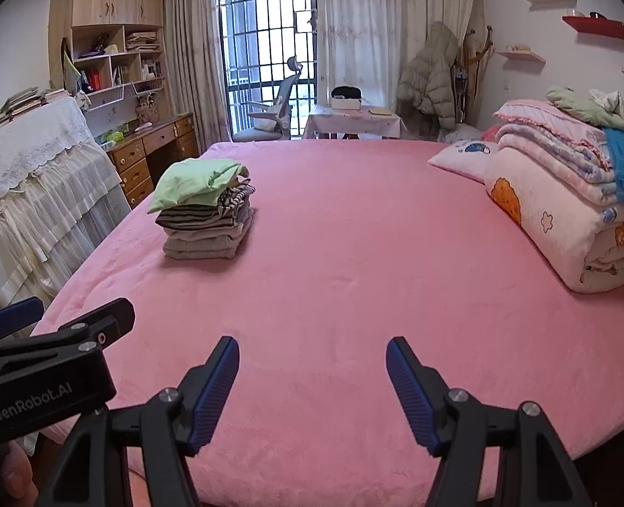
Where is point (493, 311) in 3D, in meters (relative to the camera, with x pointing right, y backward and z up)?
(0.412, -0.512, -0.125)

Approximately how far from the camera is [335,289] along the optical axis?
1.917 ft

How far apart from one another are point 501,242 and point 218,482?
939 millimetres

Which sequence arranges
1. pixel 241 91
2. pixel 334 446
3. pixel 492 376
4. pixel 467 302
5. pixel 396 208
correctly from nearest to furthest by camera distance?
pixel 334 446
pixel 492 376
pixel 467 302
pixel 396 208
pixel 241 91

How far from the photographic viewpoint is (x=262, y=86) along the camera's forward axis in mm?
2273

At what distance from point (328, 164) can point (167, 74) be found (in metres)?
2.090

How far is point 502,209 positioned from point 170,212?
1134mm

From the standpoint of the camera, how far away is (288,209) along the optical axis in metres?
0.867

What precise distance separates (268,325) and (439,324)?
0.342 metres

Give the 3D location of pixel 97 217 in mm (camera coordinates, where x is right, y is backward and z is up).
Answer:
(-1165, -1144, 215)

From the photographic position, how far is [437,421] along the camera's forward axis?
7.2cm

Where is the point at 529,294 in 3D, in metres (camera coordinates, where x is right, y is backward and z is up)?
(0.570, -0.542, -0.097)

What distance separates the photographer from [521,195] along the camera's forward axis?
2.364 ft

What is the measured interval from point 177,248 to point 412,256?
623mm

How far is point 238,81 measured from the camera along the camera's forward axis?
225.2 cm

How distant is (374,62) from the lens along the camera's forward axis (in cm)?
191.7

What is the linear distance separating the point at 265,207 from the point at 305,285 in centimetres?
38.6

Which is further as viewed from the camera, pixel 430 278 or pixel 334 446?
pixel 430 278

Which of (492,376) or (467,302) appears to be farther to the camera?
(467,302)

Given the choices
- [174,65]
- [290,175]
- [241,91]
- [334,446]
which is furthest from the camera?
[241,91]

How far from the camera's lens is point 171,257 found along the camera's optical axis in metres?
0.687

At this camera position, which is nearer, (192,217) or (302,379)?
(302,379)

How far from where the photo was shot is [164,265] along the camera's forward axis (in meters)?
0.658
